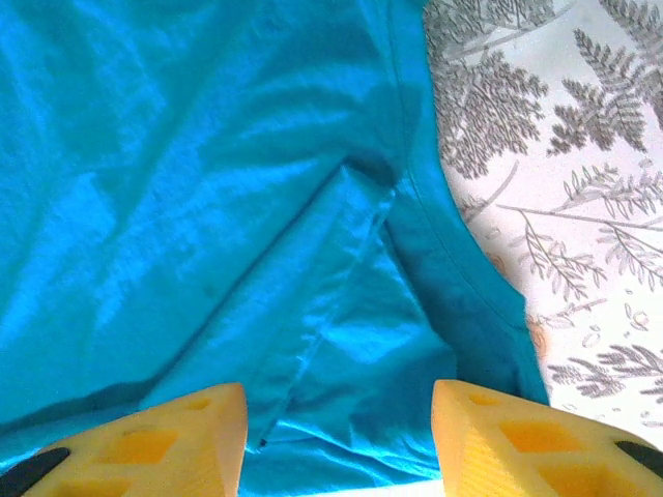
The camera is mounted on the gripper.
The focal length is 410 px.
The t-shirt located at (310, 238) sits 20.8 cm from the camera.
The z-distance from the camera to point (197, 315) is 23.1 cm.
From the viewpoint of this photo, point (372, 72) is 19.5 cm away.
